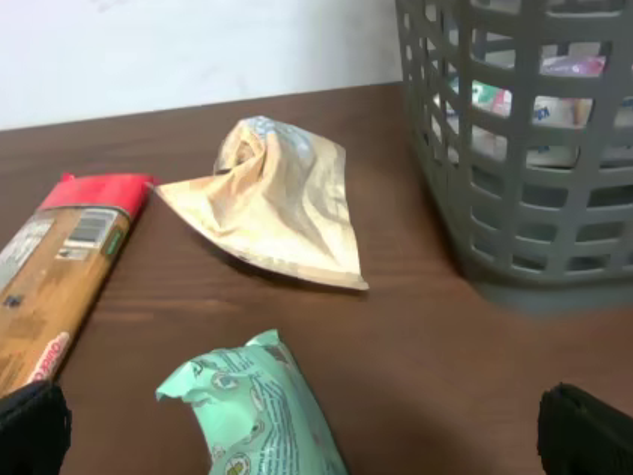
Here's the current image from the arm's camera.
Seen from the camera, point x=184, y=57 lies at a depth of 57.3 cm.
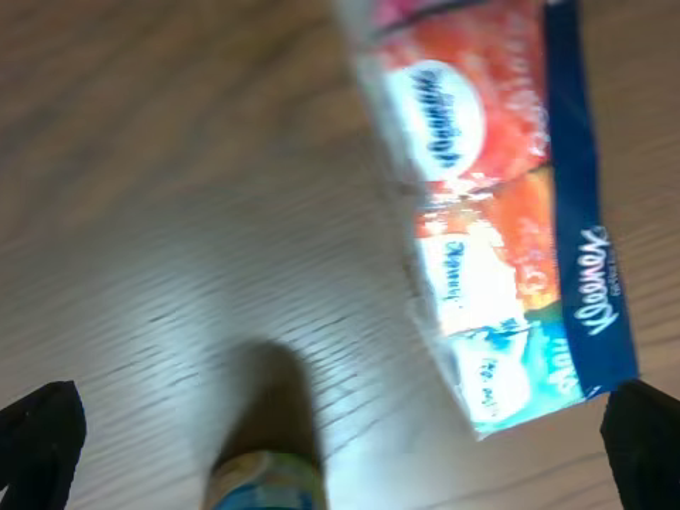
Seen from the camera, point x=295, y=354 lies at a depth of 23.1 cm.
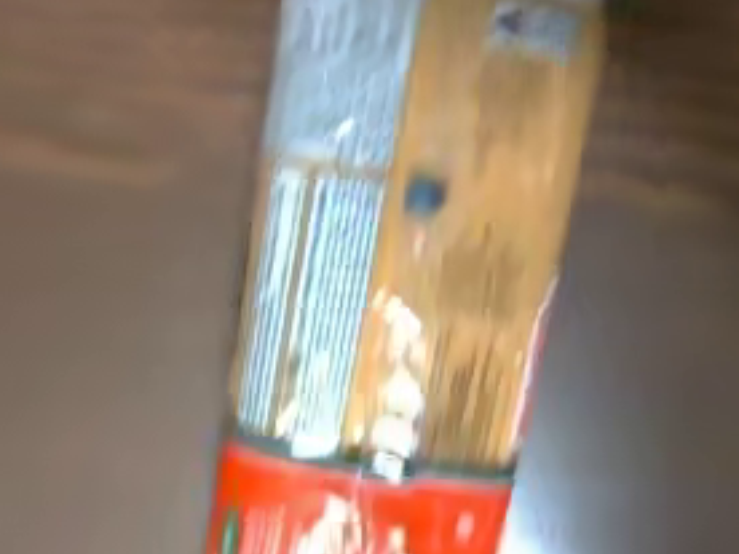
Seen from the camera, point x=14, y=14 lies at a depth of 26.6 cm.
